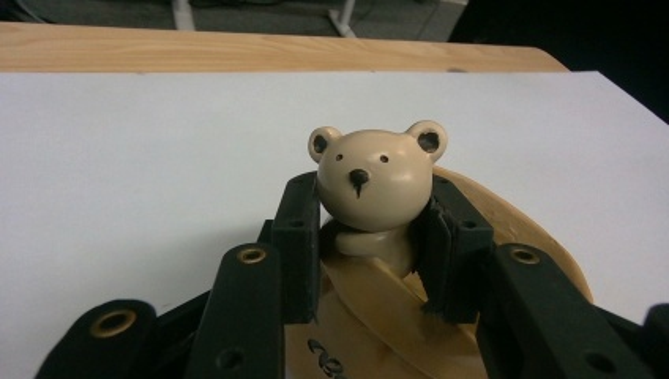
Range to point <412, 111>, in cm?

Its depth is about 30.9 cm.

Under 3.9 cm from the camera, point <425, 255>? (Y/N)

N

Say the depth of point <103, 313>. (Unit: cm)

5.8 cm or so.

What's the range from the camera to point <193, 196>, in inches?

Around 7.7 in.

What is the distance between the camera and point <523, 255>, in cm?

Approximately 7.1 cm.

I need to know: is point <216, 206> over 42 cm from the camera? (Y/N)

N

